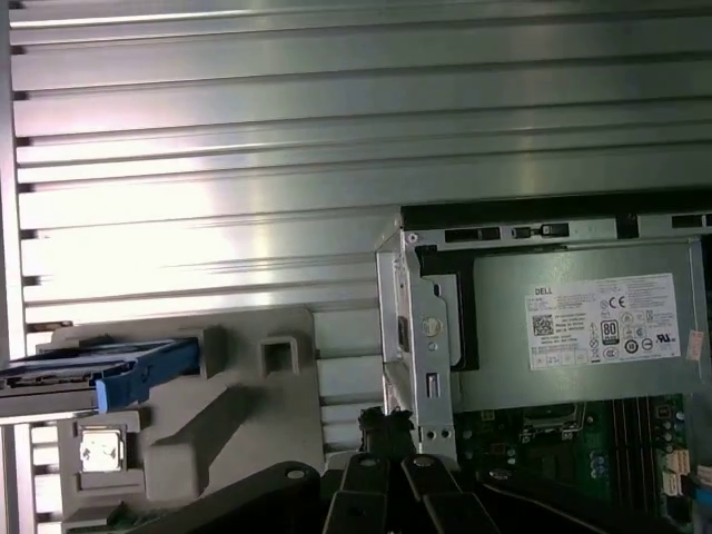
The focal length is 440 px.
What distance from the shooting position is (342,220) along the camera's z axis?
14.84 inches

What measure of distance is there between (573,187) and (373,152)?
0.178 meters

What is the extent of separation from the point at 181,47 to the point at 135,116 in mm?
72

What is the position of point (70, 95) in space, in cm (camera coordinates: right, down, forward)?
(-24.6, -15.3, 37.5)

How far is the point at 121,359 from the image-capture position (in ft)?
0.799

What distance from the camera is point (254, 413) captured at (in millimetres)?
364

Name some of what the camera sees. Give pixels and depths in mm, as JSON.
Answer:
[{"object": "case", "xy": [428, 323], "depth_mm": 204}]

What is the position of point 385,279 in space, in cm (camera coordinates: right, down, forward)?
(2.4, 0.6, 36.4)

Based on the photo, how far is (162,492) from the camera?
0.225 m

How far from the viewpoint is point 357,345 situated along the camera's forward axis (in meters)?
0.374

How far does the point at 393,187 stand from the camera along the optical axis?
379mm

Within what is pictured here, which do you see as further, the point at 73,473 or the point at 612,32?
the point at 612,32

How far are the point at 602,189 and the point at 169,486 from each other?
39.5 centimetres

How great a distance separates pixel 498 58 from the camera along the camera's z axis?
0.384 metres

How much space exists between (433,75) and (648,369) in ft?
0.939

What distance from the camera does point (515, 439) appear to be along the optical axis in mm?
356

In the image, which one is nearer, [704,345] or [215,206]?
[704,345]

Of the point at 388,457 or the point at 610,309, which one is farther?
the point at 610,309
